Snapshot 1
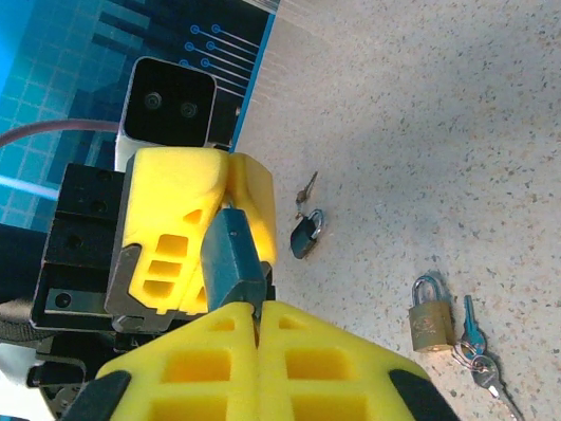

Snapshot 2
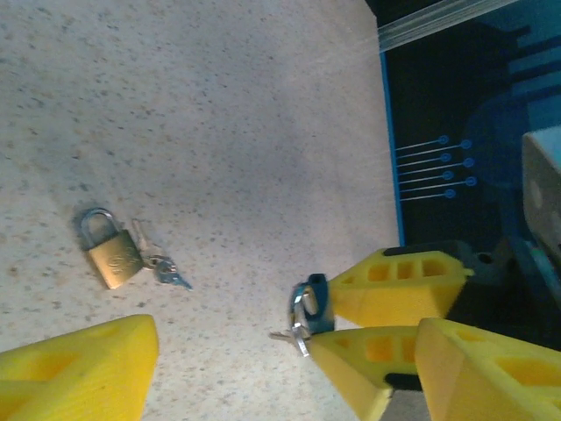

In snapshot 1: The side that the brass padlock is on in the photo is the right.
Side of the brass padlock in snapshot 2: left.
